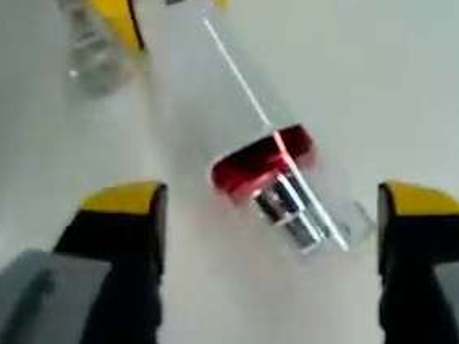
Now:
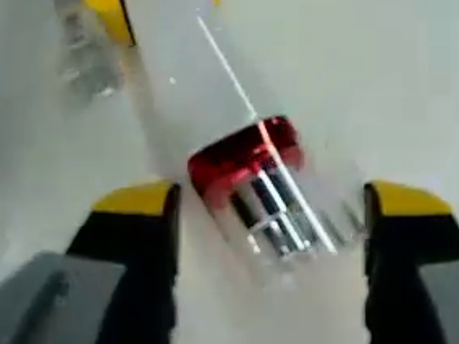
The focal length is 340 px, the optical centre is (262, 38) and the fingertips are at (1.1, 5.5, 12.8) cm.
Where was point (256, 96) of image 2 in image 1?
[269, 105]
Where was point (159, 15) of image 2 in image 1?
[172, 24]
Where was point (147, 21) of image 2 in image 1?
[159, 30]
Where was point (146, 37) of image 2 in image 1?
[157, 44]
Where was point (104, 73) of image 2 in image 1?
[107, 73]
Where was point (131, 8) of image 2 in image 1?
[142, 16]
